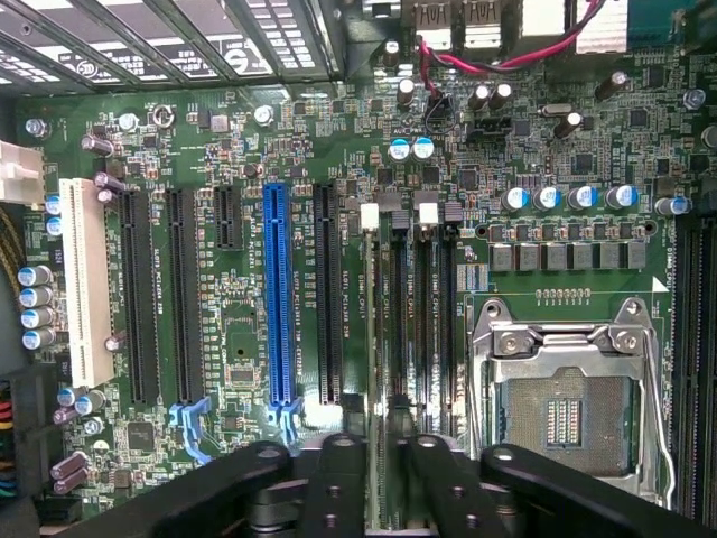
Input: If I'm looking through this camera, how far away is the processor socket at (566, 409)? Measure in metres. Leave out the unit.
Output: 0.180
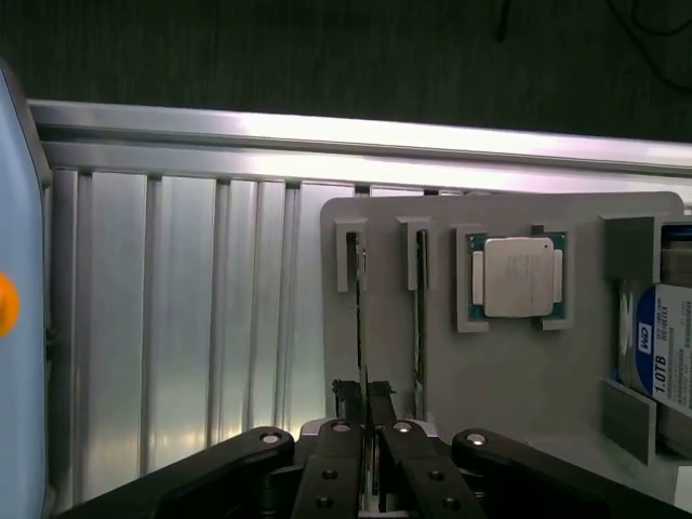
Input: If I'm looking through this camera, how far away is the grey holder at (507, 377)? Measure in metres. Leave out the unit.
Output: 0.245
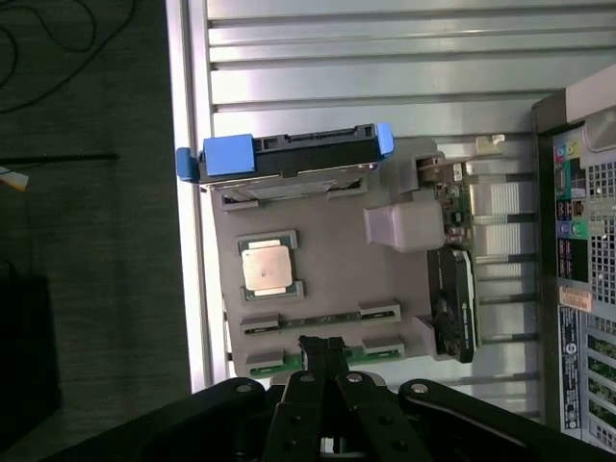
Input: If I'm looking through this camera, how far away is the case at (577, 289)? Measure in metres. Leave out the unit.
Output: 0.330
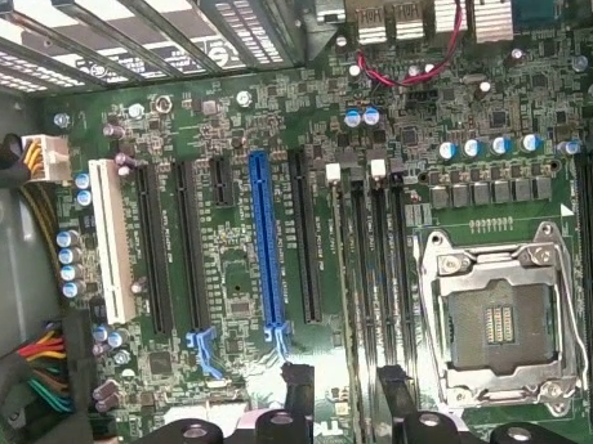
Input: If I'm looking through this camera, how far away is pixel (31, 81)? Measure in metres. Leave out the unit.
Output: 0.250
